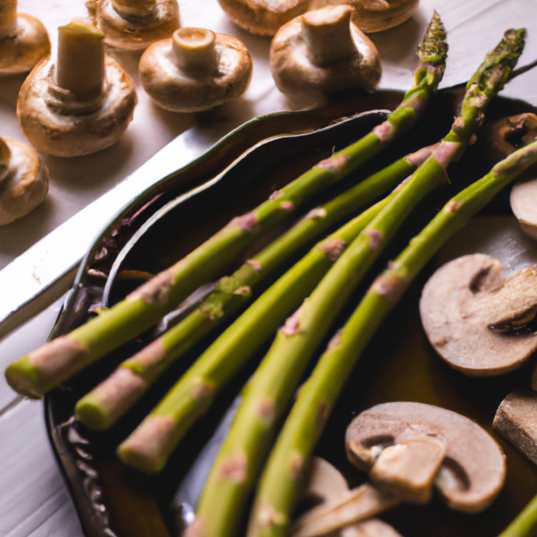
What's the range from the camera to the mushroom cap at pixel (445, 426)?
Depth: 17.9 centimeters.

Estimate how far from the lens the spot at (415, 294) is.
Somewhere near 20.8 centimeters.

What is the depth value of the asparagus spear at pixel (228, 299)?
18.3 centimeters, roughly.

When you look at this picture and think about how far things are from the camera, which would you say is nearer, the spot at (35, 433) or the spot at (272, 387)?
It looks like the spot at (272, 387) is nearer.

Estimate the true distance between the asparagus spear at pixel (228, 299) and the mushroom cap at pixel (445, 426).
Estimated: 7.0 centimeters.

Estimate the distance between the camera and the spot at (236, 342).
17.4 centimeters.

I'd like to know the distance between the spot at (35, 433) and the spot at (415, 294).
That's roughly 12.8 centimeters.

